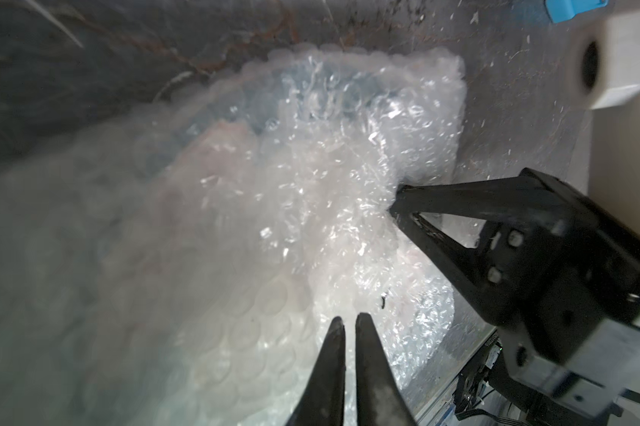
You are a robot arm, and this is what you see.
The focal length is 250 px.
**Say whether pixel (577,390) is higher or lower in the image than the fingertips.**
lower

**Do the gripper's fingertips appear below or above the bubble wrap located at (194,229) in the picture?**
below

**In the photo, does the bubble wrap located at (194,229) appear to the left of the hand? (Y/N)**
Y

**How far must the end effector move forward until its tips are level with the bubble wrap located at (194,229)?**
0.012 m

